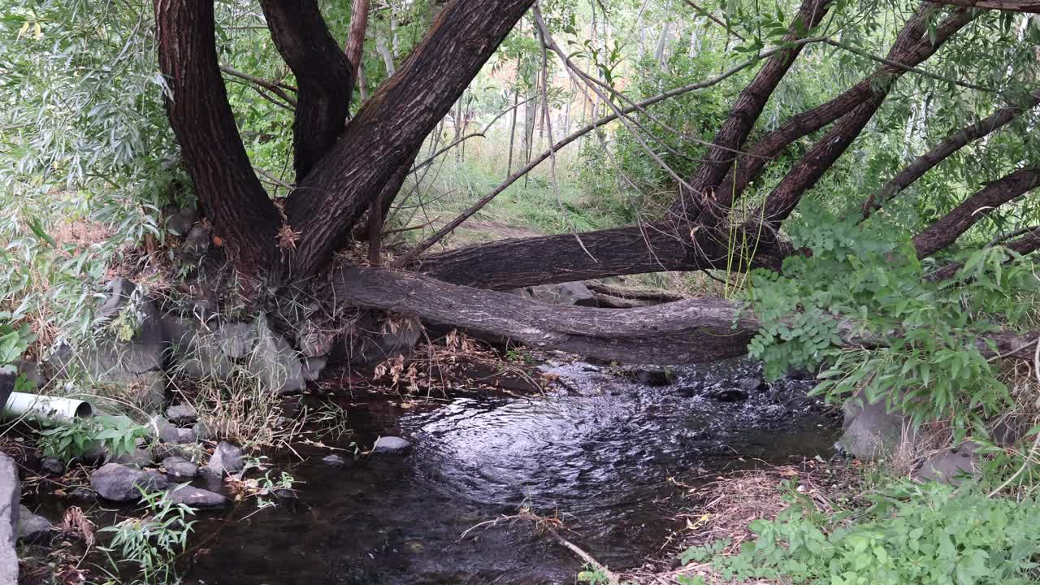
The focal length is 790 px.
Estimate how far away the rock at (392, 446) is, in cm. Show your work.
Endpoints: (373, 444), (411, 444)
True size ≈ 20.5 cm
Size in the image = 411 − 373 = 38 px
Depth = focal length × true size ÷ size in the image = 790 × 20.5 ÷ 38 = 426.2 cm
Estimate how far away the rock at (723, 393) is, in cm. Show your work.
Endpoints: (705, 395), (747, 395)
True size ≈ 29.8 cm
Size in the image = 747 − 705 = 42 px
Depth = focal length × true size ÷ size in the image = 790 × 29.8 ÷ 42 = 560.5 cm
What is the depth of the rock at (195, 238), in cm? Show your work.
Endpoints: (197, 223), (197, 256)
True size ≈ 19.0 cm
Size in the image = 256 − 223 = 33 px
Depth = focal length × true size ÷ size in the image = 790 × 19.0 ÷ 33 = 454.8 cm
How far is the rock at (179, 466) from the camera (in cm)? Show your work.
Endpoints: (161, 461), (197, 474)
True size ≈ 17.8 cm
Size in the image = √((197 − 161)² + (474 − 461)²) = 38 px
Depth = focal length × true size ÷ size in the image = 790 × 17.8 ÷ 38 = 370.1 cm
